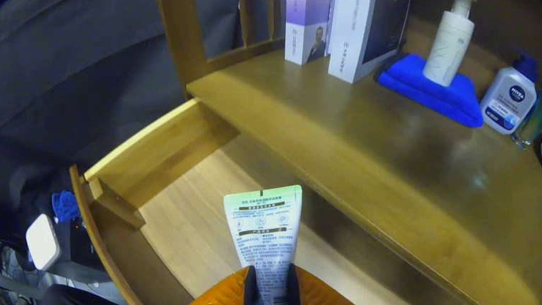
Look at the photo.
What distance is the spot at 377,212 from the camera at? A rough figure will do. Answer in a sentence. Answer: Along the camera's viewing axis, the spot at 377,212 is 14 centimetres out.
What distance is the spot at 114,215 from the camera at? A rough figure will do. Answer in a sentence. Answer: Along the camera's viewing axis, the spot at 114,215 is 20 centimetres out.
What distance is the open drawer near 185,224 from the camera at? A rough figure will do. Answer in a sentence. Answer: Along the camera's viewing axis, the open drawer near 185,224 is 25 centimetres out.
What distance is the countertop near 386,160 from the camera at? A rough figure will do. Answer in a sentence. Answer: Along the camera's viewing axis, the countertop near 386,160 is 17 centimetres out.
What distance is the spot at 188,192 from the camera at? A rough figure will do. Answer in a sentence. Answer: Along the camera's viewing axis, the spot at 188,192 is 28 centimetres out.
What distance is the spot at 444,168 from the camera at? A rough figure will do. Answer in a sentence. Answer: Along the camera's viewing axis, the spot at 444,168 is 16 centimetres out.
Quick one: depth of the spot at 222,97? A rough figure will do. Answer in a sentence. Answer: From the lens, the spot at 222,97 is about 24 centimetres away.
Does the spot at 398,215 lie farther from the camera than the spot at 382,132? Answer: no
